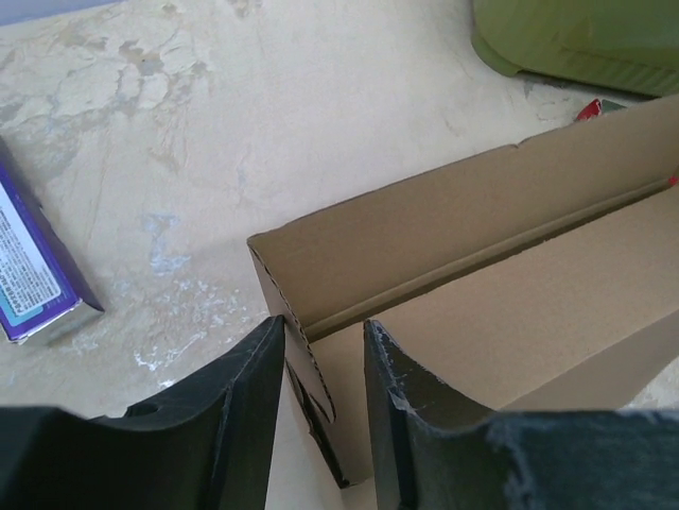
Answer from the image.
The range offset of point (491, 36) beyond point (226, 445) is 365 mm.
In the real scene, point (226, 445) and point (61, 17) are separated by 494 mm, point to point.
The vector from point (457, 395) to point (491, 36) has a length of 463 mm.
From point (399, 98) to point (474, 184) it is 266 mm.
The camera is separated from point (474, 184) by 203 mm.
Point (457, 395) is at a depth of 80 mm.
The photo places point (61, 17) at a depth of 399 mm.
